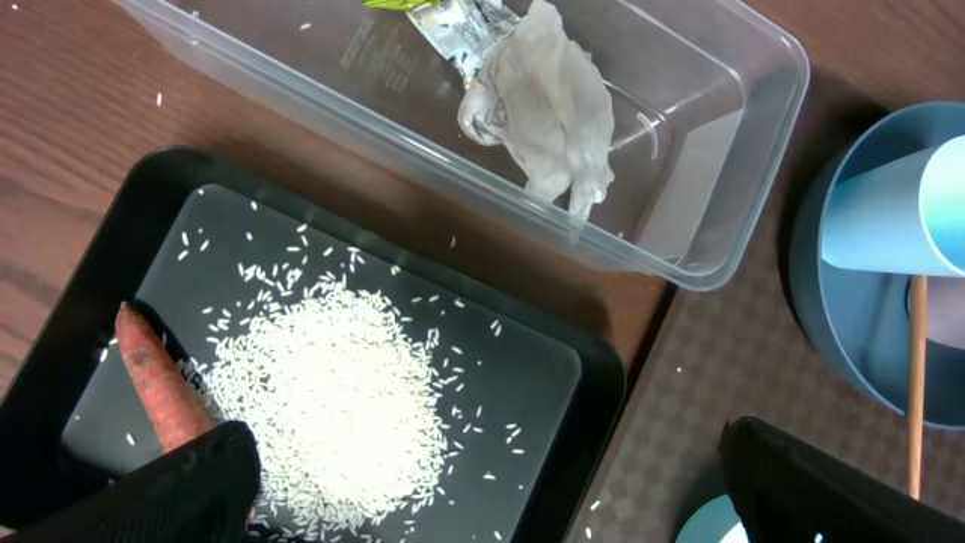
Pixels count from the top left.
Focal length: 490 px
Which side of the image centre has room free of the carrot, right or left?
right
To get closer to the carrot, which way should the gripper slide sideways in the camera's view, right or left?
left
